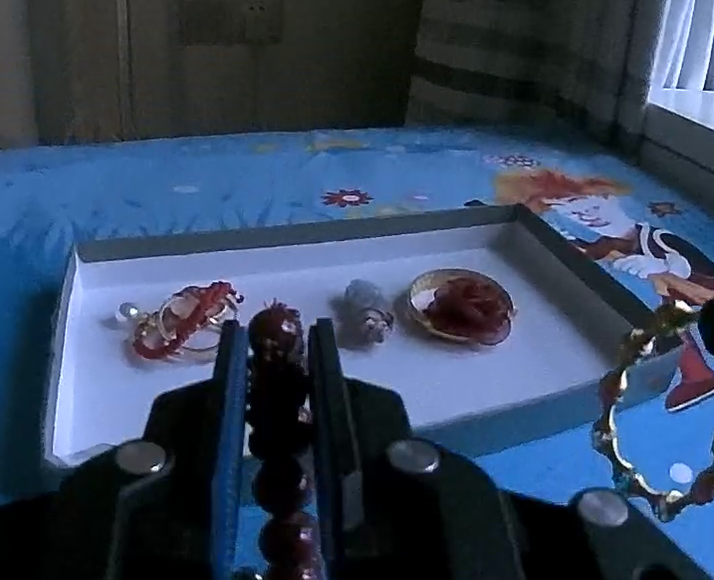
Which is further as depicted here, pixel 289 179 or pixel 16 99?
pixel 16 99

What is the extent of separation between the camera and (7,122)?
0.874m

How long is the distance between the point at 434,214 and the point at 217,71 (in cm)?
72.6

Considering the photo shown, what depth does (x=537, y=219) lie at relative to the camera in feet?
1.302

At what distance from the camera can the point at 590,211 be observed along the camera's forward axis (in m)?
0.492

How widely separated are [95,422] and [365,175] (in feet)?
1.115

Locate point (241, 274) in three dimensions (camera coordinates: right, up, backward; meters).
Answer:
(-0.068, 0.009, -0.361)

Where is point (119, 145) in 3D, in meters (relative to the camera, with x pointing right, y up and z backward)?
(-0.225, 0.135, -0.542)

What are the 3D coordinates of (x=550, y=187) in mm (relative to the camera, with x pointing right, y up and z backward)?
(176, 87, -531)

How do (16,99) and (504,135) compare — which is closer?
(504,135)

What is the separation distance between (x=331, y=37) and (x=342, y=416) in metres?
1.025

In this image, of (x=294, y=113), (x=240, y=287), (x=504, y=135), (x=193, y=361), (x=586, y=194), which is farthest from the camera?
(x=294, y=113)

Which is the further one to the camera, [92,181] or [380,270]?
[92,181]

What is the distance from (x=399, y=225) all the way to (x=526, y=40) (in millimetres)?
530

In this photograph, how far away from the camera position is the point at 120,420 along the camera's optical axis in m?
0.256

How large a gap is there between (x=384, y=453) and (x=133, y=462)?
3.2cm

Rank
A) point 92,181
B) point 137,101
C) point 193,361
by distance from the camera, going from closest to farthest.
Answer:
point 193,361, point 92,181, point 137,101

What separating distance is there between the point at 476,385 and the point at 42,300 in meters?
0.247

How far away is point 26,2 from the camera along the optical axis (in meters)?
0.806

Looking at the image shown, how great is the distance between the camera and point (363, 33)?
101.6cm

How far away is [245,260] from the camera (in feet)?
1.178

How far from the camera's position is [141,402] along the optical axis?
0.267 metres

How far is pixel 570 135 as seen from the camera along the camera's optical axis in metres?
0.684
